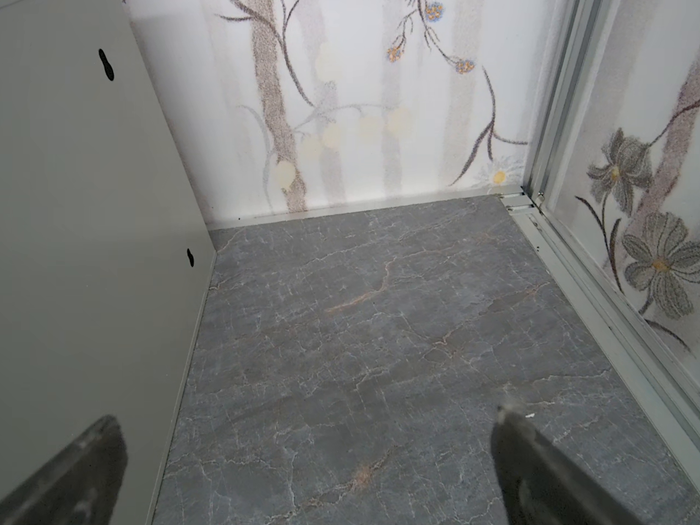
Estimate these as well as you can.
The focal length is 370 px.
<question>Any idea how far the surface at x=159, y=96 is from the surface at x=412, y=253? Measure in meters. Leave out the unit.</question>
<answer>0.408</answer>
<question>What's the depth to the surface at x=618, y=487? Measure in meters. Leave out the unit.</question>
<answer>0.333</answer>
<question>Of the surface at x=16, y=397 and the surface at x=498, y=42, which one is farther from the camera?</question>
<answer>surface at x=498, y=42</answer>
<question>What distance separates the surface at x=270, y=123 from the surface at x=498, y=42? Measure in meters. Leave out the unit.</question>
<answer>0.325</answer>
